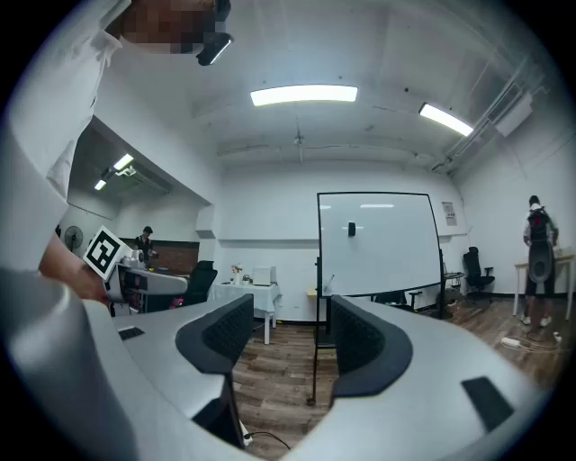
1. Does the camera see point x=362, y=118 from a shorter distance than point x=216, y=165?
Yes.
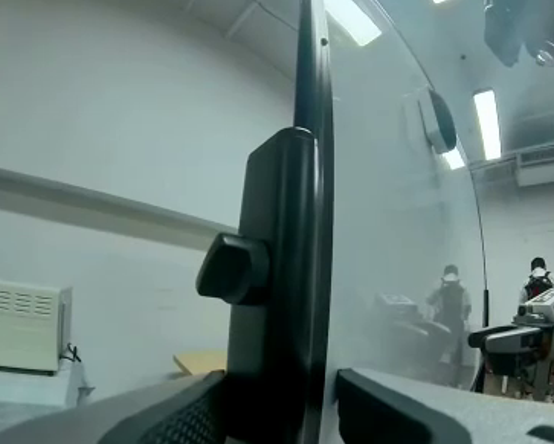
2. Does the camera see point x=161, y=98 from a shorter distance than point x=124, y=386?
No.
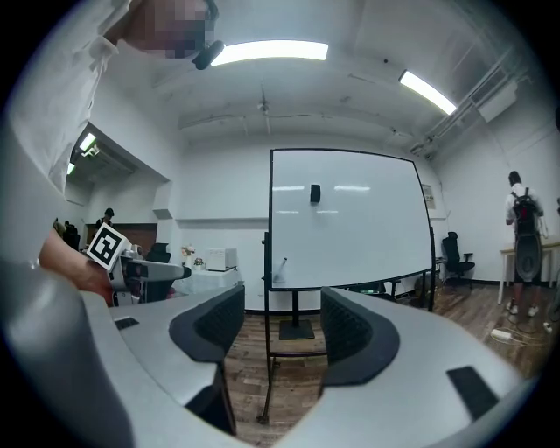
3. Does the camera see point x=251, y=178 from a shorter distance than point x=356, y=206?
No.
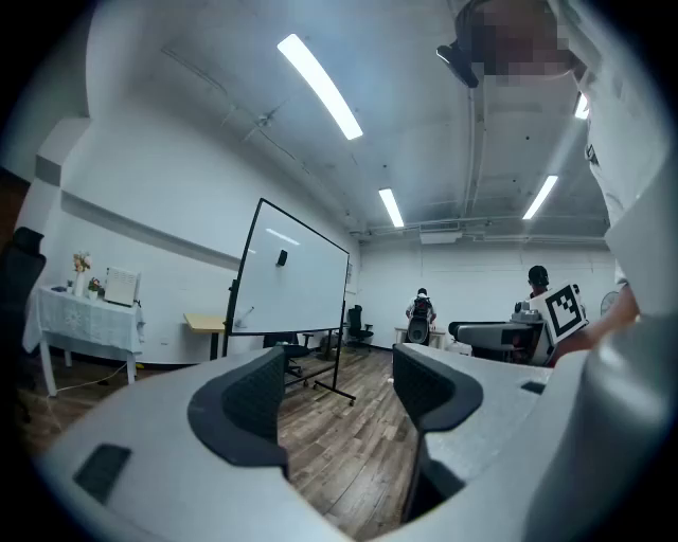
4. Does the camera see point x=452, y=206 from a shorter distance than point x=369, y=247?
Yes.
